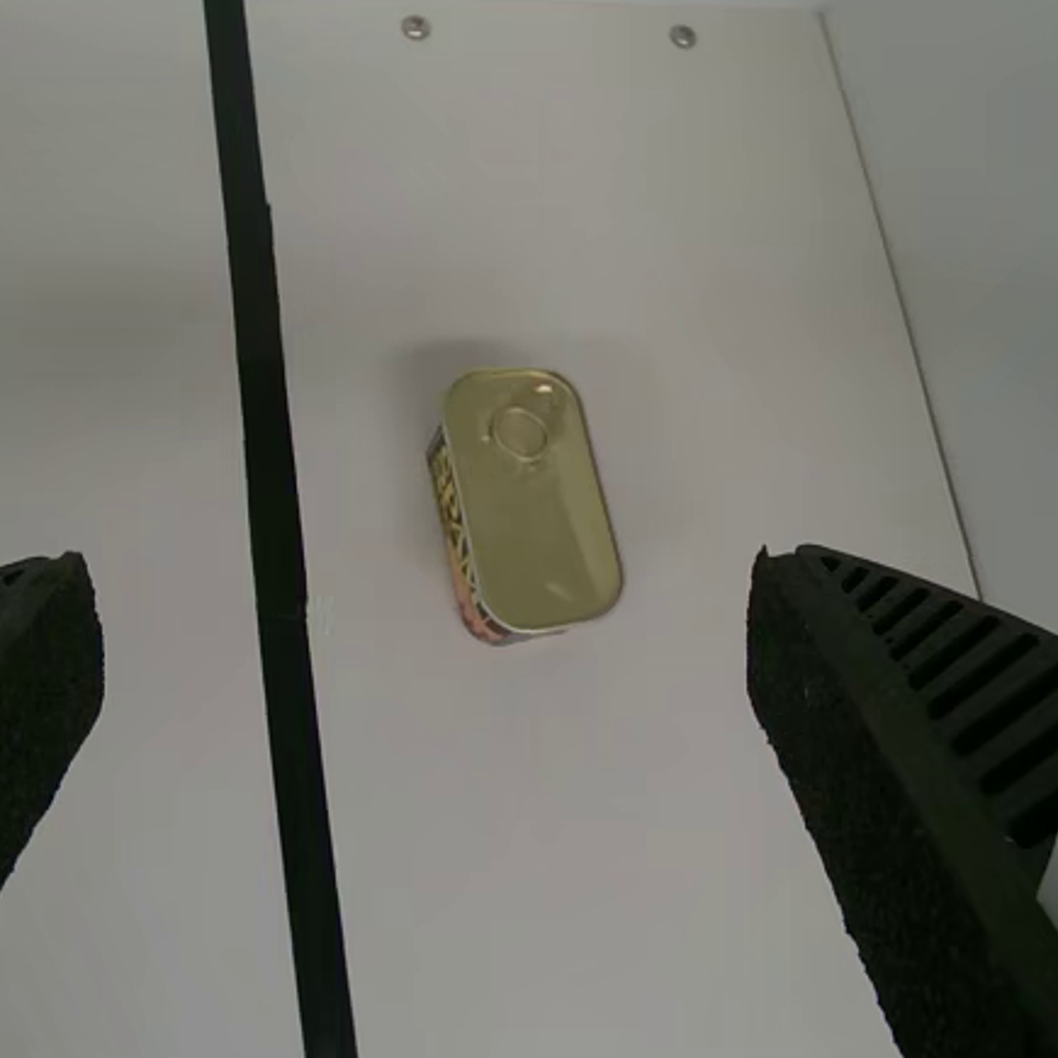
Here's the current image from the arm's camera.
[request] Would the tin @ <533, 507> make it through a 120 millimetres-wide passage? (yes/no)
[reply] Yes.
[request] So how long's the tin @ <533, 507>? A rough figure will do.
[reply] 4 inches.
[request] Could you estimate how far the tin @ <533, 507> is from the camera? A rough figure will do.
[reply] 14 inches.
